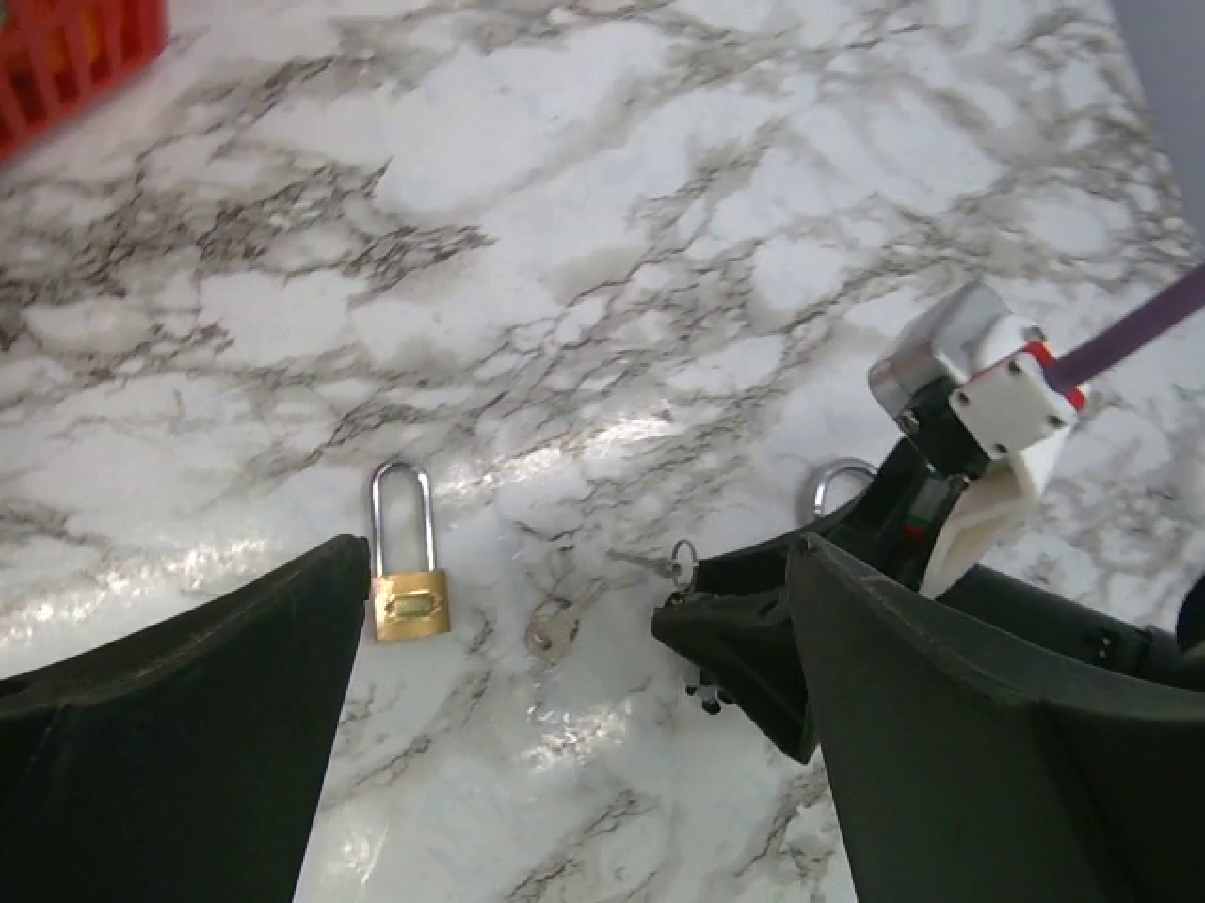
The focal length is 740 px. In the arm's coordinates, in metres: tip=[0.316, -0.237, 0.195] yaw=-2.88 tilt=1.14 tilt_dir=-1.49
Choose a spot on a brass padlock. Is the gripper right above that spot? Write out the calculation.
Brass padlock: pixel (407, 601)
Going straight down, the gripper lands at: (439, 595)
Offset right in the picture ≈ -0.012 m
Offset up in the picture ≈ -0.003 m
Picture right, in the arm's axes = (cos(yaw), sin(yaw)) = (cos(-2.88), sin(-2.88)) = (-0.966, -0.259)
Picture up, in the arm's axes = (-sin(yaw), cos(yaw)) = (0.259, -0.966)
Move = offset right * picture right + offset up * picture up = -0.012 * (-0.966, -0.259) + (-0.003) * (0.259, -0.966) = (0.011, 0.006) m
Target = tip + move = (0.316, -0.237) + (0.011, 0.006) = (0.327, -0.231) m
Distance to move = sqrt(0.011^2 + 0.006^2) = 0.013 m
Lined up (within 0.02 m)? 0.013 < 0.02, so yes
